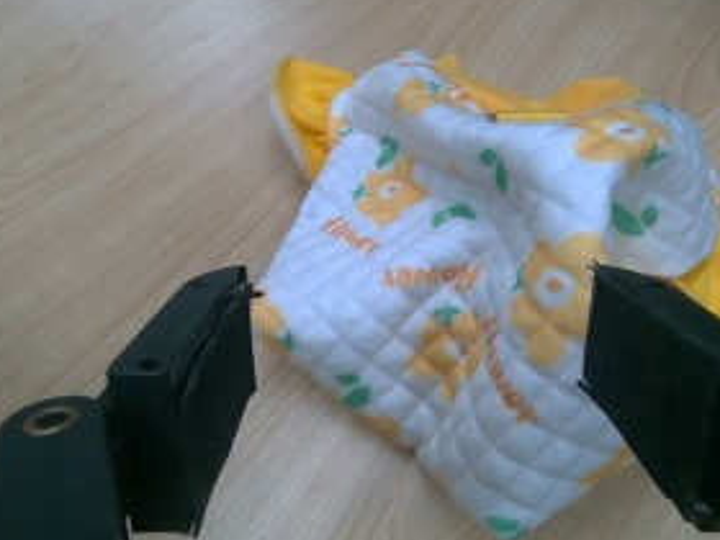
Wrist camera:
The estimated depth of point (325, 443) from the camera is eight inches.
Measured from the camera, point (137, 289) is nine inches away.
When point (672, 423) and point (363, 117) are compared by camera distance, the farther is point (363, 117).
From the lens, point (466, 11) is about twelve inches away.
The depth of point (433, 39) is eleven inches.
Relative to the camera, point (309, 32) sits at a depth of twelve inches.
